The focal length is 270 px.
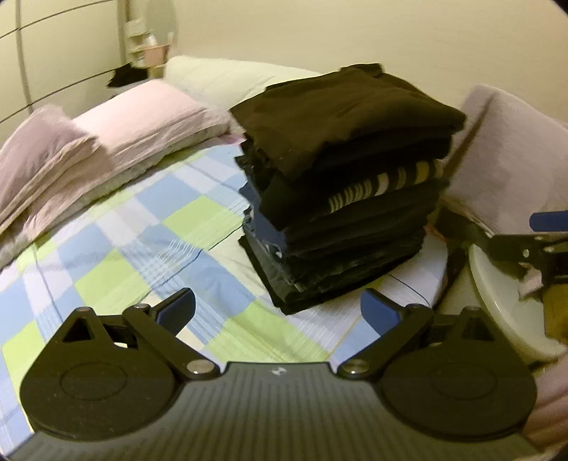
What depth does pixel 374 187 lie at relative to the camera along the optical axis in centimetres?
34.2

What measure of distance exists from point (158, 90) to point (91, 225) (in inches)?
21.82

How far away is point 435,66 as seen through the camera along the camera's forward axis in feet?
1.865

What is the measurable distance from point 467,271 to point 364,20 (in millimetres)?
799

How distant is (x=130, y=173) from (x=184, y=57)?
818 mm

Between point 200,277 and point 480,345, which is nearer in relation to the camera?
point 480,345

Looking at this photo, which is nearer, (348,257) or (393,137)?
(393,137)

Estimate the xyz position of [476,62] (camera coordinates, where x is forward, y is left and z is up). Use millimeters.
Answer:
(472, -528, 472)

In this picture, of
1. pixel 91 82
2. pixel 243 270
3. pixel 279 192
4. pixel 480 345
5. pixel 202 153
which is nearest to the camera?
pixel 480 345

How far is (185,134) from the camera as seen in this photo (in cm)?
80.0

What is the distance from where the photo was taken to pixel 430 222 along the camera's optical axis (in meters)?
0.659

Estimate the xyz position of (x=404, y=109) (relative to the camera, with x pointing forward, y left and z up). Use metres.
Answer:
(0.286, -0.151, 0.157)

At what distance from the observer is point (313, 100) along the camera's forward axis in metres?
0.332

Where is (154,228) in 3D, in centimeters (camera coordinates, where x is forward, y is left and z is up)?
(64.7, 33.8, 1.6)

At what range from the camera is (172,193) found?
73.3 centimetres

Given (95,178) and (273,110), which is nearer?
(273,110)

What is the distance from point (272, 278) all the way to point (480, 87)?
62.6cm

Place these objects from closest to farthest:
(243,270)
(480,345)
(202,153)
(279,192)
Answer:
1. (480,345)
2. (279,192)
3. (243,270)
4. (202,153)

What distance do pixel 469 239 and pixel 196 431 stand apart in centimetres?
72.2

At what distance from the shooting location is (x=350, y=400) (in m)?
0.051

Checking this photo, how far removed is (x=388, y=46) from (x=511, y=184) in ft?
1.751

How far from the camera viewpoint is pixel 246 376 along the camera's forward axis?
0.061 m

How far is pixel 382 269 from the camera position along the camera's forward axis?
1.693 ft
